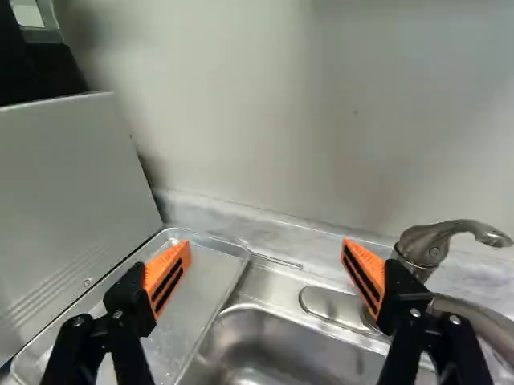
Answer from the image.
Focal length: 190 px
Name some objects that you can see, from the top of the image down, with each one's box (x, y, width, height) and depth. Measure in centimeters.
metal tray: [10, 228, 240, 157], 40.4 cm
stainless steel sink: [177, 260, 211, 125], 36.5 cm

